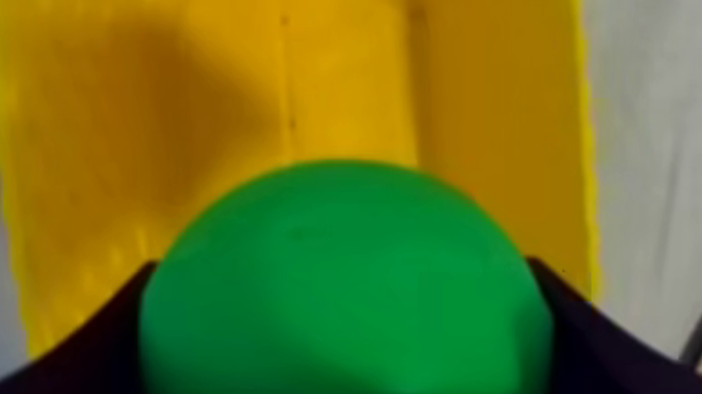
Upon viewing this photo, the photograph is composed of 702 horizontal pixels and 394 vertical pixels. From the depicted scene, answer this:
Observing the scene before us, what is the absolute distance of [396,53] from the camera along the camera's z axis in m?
0.308

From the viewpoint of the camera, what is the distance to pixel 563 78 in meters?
0.225

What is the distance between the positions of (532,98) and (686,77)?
146mm

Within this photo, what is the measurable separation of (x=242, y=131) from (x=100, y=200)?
7.6 cm

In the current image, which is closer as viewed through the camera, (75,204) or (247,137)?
(75,204)

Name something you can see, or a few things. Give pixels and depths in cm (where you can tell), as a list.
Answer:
- yellow basket [84, 80]: 24.9 cm
- green pear [347, 318]

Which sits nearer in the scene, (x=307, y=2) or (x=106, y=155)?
(x=106, y=155)

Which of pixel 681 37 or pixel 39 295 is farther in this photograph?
pixel 681 37

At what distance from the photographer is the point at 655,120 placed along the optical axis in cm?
33.6

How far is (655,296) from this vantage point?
347 millimetres

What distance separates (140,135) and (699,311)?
30.2 cm

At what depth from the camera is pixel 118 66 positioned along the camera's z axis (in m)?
0.275

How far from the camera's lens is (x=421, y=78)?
12.12 inches

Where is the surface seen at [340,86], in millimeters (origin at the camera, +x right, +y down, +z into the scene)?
(-5, -49, 309)

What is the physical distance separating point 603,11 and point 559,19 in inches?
4.99

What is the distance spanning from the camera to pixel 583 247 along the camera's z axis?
0.731 feet

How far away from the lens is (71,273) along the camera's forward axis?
0.232 metres

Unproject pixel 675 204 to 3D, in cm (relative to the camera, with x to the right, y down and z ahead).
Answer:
(17.1, 0.6, 34.2)
